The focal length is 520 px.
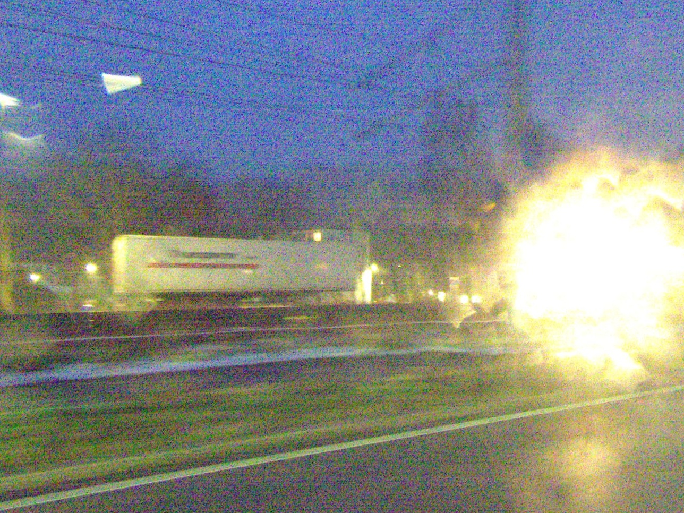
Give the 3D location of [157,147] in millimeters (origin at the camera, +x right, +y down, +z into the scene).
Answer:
(-12154, -6918, 35301)

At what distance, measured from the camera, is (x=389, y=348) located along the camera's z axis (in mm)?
8967

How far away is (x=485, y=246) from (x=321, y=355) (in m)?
34.0

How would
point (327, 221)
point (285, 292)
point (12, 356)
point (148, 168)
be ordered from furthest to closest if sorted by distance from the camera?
1. point (327, 221)
2. point (148, 168)
3. point (285, 292)
4. point (12, 356)

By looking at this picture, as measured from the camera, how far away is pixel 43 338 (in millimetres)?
7651

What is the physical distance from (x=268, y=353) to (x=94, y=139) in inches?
1241

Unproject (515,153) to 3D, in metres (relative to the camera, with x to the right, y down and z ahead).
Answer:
(3.96, -2.24, 11.74)

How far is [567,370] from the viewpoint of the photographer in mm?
6855

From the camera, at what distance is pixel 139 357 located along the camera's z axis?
774cm

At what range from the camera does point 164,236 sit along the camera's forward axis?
2778cm

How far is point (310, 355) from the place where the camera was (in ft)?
28.0

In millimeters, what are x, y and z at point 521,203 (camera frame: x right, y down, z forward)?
(4081, -1156, 11680)

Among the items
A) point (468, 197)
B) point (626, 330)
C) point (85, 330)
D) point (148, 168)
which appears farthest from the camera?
point (468, 197)

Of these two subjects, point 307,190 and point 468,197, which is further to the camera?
point 468,197

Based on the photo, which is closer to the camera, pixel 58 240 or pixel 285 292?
pixel 285 292

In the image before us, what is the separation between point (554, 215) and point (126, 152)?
40.3m

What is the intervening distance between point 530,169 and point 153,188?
98.6ft

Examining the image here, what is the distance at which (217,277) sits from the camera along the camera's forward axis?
28924 millimetres

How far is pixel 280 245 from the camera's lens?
101 ft

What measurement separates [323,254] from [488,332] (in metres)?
22.5

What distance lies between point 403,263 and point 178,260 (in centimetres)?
2361

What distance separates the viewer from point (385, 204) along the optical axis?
5472 centimetres
